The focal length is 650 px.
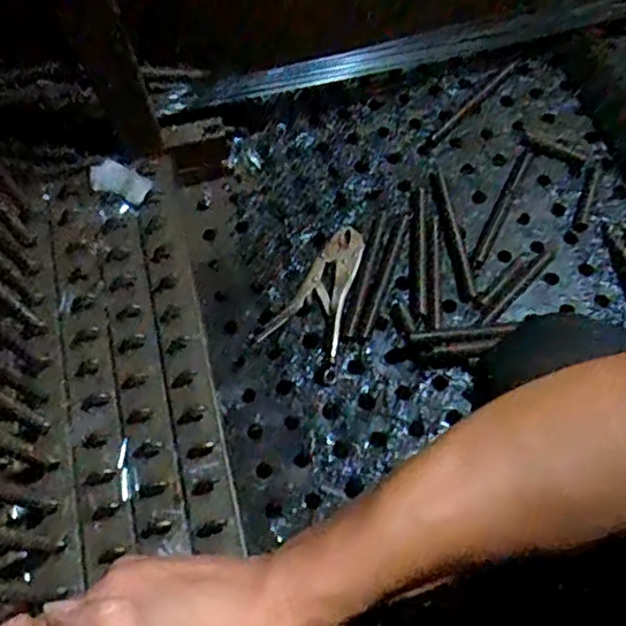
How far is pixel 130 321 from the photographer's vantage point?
811 mm

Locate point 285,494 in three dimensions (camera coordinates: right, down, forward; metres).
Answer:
(-0.034, 0.227, 0.813)

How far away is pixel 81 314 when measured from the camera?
806 mm

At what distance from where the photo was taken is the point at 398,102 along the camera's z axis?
1.019 m

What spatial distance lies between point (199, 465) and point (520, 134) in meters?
0.705

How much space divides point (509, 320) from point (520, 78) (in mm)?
389

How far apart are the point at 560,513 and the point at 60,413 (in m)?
0.608

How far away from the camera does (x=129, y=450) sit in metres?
0.740

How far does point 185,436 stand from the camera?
752mm

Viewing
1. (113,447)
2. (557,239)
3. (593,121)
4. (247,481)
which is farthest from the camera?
(593,121)

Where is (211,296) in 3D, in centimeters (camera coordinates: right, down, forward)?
(-13.9, -2.3, 88.5)

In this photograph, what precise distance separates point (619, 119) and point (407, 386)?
0.583m

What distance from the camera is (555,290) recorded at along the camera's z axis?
91.9 cm

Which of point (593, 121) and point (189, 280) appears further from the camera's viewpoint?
point (593, 121)

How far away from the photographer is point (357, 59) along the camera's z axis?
0.972 m

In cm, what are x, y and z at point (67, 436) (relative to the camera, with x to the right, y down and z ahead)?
(-28.2, 14.2, 74.5)

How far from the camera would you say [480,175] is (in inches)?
39.97

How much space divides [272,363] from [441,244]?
0.302 metres

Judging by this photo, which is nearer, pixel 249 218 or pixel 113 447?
pixel 113 447

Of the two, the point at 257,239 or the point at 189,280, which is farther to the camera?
the point at 257,239

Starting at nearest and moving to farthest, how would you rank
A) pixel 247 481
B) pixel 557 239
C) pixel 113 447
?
pixel 113 447, pixel 247 481, pixel 557 239

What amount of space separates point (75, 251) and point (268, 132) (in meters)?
0.357

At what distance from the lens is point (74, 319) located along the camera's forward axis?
80.3 cm
